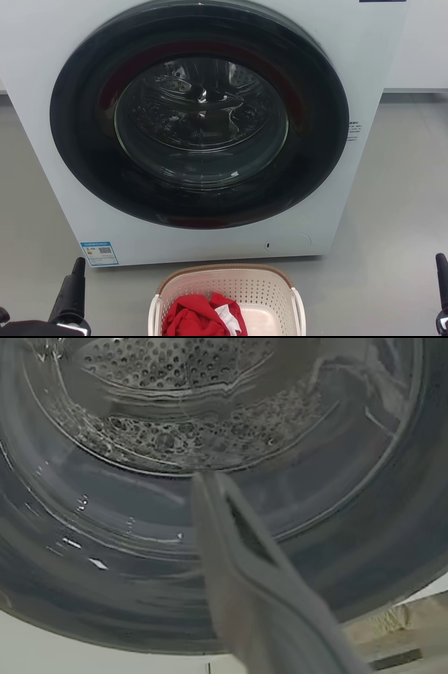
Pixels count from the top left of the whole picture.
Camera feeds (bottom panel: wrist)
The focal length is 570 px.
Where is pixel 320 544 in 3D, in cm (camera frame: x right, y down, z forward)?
(7.5, 3.1, 50.1)

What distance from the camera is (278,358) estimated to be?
0.436 meters

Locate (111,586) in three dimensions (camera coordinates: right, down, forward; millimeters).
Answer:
(-95, 70, 490)

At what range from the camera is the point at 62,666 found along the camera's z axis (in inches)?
21.93

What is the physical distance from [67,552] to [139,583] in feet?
0.235

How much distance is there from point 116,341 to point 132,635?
10.12 inches

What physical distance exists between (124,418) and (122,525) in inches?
3.75

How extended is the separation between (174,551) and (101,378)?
0.552ft

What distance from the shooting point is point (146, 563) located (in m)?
0.503

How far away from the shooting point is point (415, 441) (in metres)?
0.439

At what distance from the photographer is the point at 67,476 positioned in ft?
1.497

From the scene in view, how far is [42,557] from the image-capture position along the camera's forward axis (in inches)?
17.88

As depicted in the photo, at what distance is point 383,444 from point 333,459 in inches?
1.57

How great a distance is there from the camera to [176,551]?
1.687 feet

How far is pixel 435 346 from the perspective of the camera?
0.390 meters

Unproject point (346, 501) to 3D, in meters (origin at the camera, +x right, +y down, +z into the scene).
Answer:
(0.093, -0.004, 0.488)

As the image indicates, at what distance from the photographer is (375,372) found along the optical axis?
0.421 m
